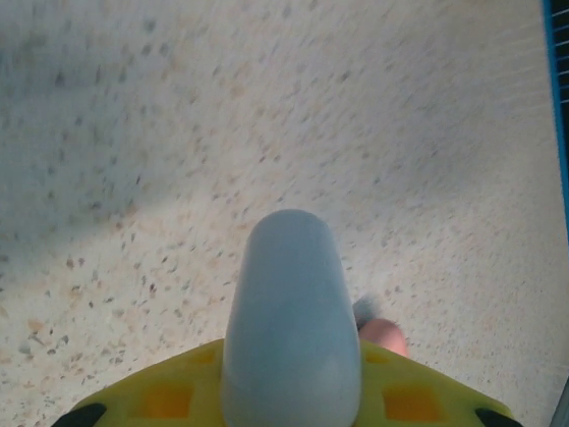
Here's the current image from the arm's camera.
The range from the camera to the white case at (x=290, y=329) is 6.0 cm.
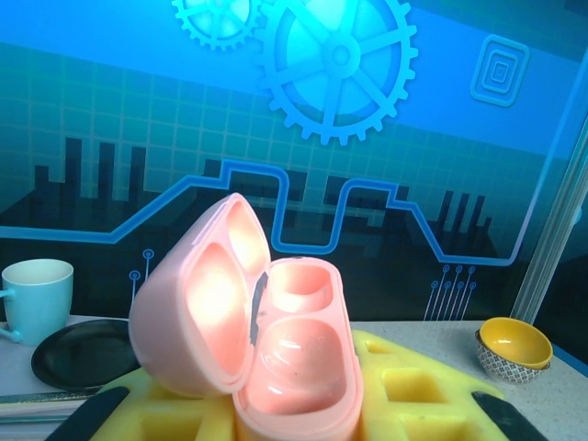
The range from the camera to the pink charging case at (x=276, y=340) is 7.1 cm.
